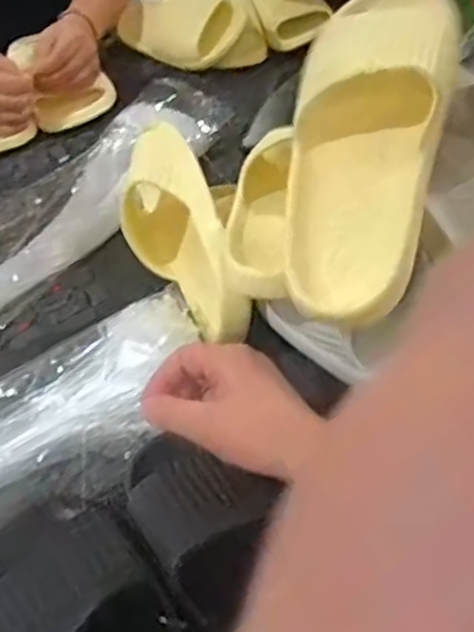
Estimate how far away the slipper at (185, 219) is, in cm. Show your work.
Edges: (146, 130), (222, 343)
Actual size parallel to the image plane ≈ 19.4 cm
Size in the image = sqrt((222 - 146)^2 + (343 - 130)^2) = 226 px
Focal length ≈ 680 px
Distance from the camera = focal length * actual size / size in the image = 680 * 19.4 / 226 = 58.4 cm
